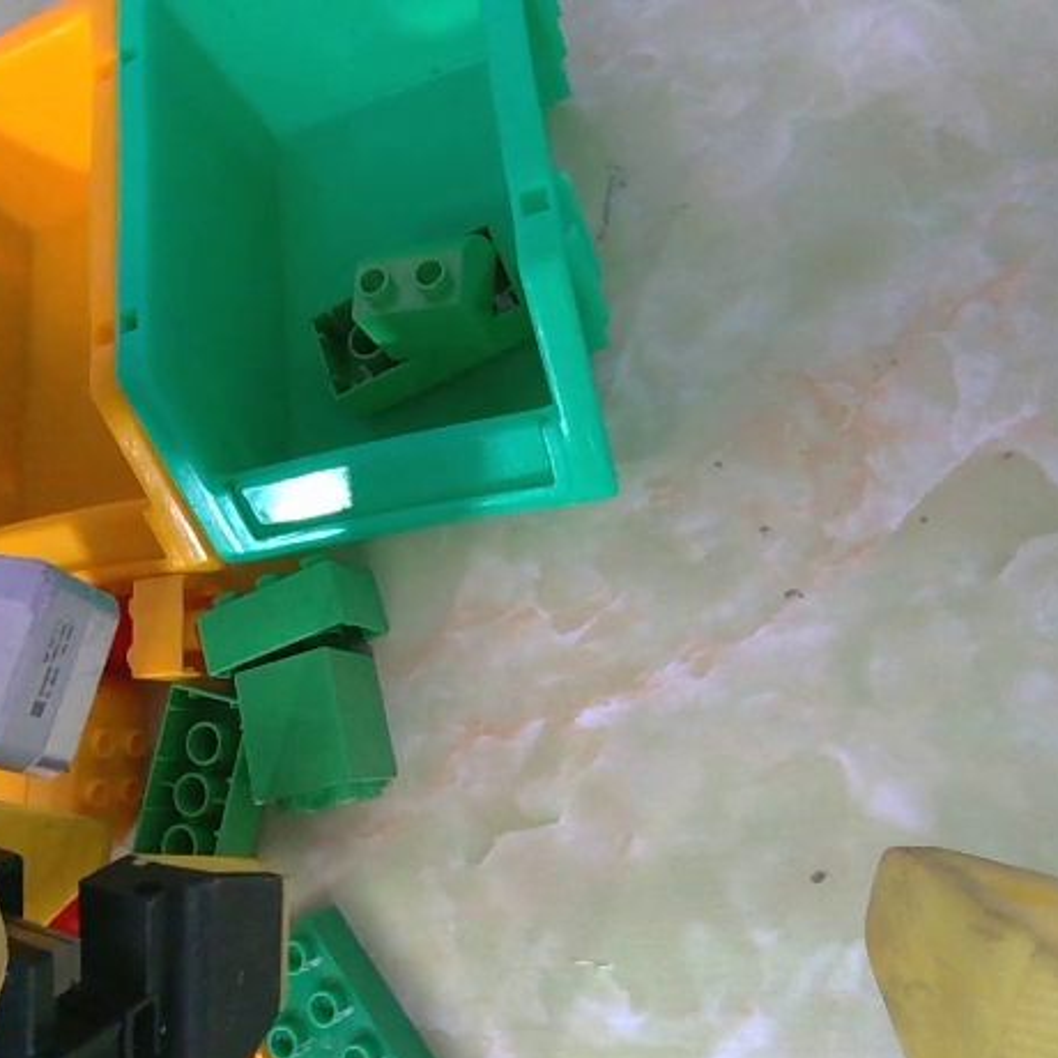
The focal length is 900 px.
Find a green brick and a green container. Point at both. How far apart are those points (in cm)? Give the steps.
Green brick: at (313, 725), depth ≈ 25.3 cm
Green container: at (309, 139), depth ≈ 32.8 cm
Offset across the image ≈ 20.1 cm
Depth offset = 32.8 - 25.3 = 7.5 cm
Straight-line distance = sqrt(offset across the image^2 + depth offset^2) = sqrt(20.1^2 + 7.5^2) = 21.5 cm
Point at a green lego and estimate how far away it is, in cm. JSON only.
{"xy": [346, 1045], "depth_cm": 24.4}
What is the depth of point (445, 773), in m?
0.267
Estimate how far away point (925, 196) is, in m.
0.245
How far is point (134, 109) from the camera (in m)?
0.260
